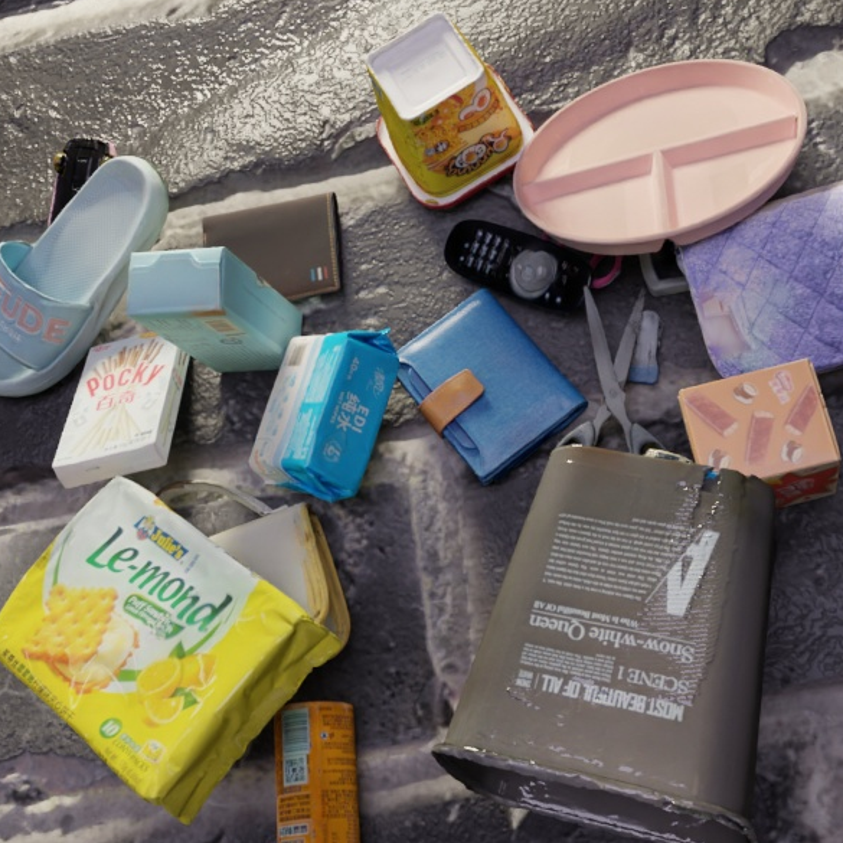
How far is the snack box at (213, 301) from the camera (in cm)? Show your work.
Endpoints: (131, 255), (285, 352)
Real size ≈ 14.1 cm
Size in the image = √((285 - 131)² + (352 - 255)²) = 182 px
Focal length ≈ 1320 px
Depth = focal length × real size / size in the image = 1320 × 14.1 / 182 = 102.3 cm
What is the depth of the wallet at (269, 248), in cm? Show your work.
Endpoints: (203, 243), (340, 243)
Real size ≈ 11.7 cm
Size in the image = 340 - 203 = 137 px
Depth = focal length × real size / size in the image = 1320 × 11.7 / 137 = 112.7 cm
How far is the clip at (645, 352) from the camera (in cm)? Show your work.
Endpoints: (657, 312), (640, 385)
Real size ≈ 5.7 cm
Size in the image = √((657 - 640)² + (385 - 312)²) = 75 px
Depth = focal length × real size / size in the image = 1320 × 5.7 / 75 = 100.3 cm
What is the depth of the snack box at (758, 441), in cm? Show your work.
Endpoints: (692, 457), (831, 422)
Real size ≈ 10.2 cm
Size in the image = √((831 - 692)² + (457 - 422)²) = 143 px
Depth = focal length × real size / size in the image = 1320 × 10.2 / 143 = 94.2 cm
